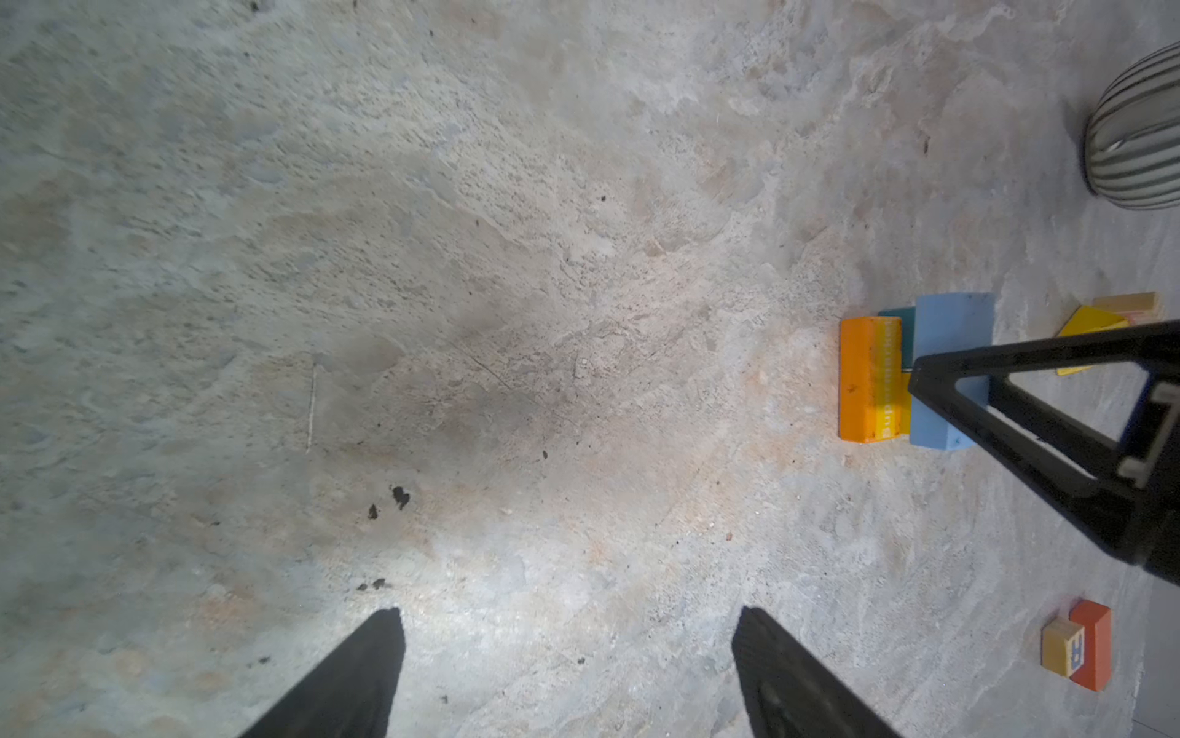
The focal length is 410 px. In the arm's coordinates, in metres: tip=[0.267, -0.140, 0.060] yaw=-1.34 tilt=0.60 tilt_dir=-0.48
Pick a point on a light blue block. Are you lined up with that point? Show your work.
Light blue block: pixel (956, 316)
Spot straight below the gripper: (500, 546)
Gap right in the image ≈ 0.197 m
Gap up in the image ≈ 0.080 m
Image right, in the arm's axes = (cos(yaw), sin(yaw)) = (cos(-1.34), sin(-1.34)) = (0.229, -0.973)
Image up, in the arm's axes = (-sin(yaw), cos(yaw)) = (0.973, 0.229)
Move = gap right × image right + gap up × image up = 0.197 × (0.229, -0.973) + 0.080 × (0.973, 0.229) = (0.123, -0.173) m
Goal = tip + move = (0.267, -0.140) + (0.123, -0.173) = (0.390, -0.313) m
Length of the move = √(0.123² + (-0.173)²) = 0.212 m
Lined up (within 0.02 m)? 0.212 ≥ 0.02, so no
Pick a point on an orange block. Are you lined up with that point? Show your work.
Orange block: pixel (870, 336)
Spot straight below the gripper: (500, 546)
Gap right in the image ≈ 0.180 m
Gap up in the image ≈ 0.074 m
Image right, in the arm's axes = (cos(yaw), sin(yaw)) = (cos(-1.34), sin(-1.34)) = (0.229, -0.973)
Image up, in the arm's axes = (-sin(yaw), cos(yaw)) = (0.973, 0.229)
Move = gap right × image right + gap up × image up = 0.180 × (0.229, -0.973) + 0.074 × (0.973, 0.229) = (0.113, -0.158) m
Goal = tip + move = (0.267, -0.140) + (0.113, -0.158) = (0.380, -0.298) m
Length of the move = √(0.113² + (-0.158)²) = 0.194 m
Lined up (within 0.02 m)? 0.194 ≥ 0.02, so no
